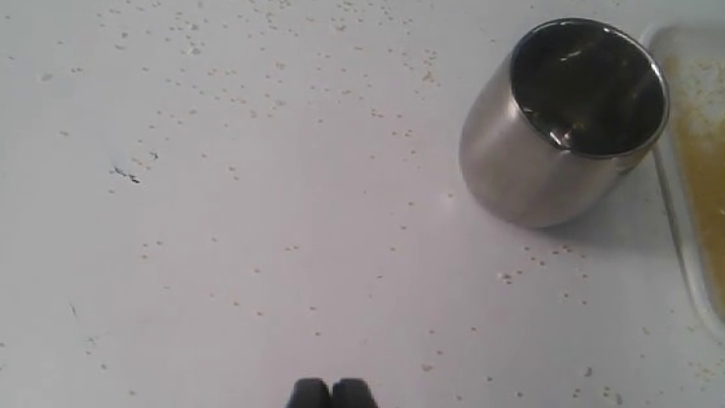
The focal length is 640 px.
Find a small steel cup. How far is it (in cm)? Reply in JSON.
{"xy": [571, 113], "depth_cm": 29.7}
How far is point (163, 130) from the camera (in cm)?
31.2
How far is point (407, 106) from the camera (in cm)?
33.1
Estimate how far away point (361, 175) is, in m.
0.313
